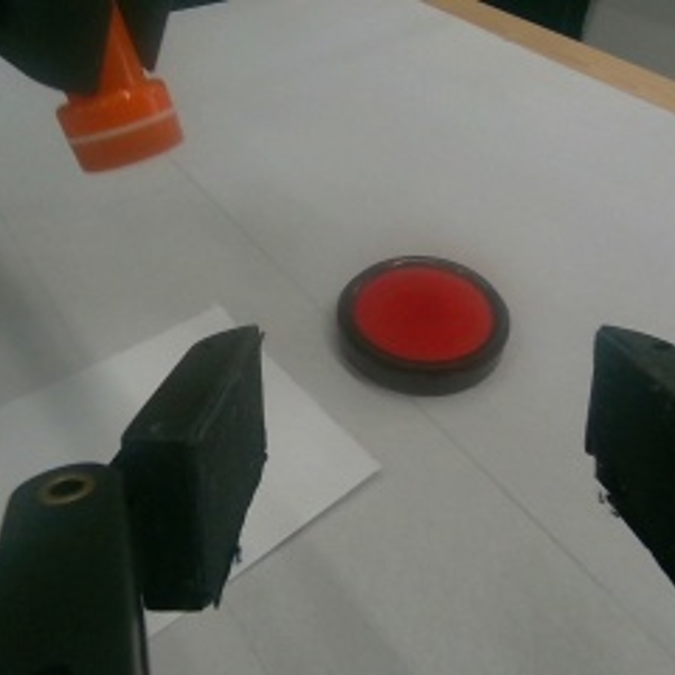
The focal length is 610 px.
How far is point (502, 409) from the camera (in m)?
0.226
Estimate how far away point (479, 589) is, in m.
0.179
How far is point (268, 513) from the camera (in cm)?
19.4
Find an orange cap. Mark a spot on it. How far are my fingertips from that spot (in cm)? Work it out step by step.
Where the fingertips would meet: at (421, 372), depth ≈ 11.2 cm
Orange cap: at (119, 122), depth ≈ 13.2 cm
Forward = object depth - fingertip depth = 13.2 - 11.2 = 2.0 cm
Right of the fingertips ≈ -6.4 cm
Down from the fingertips ≈ -5.3 cm
Straight-line distance = √(forward² + right² + down²) = √(2.0² + (-6.4)² + (-5.3)²) = 8.5 cm
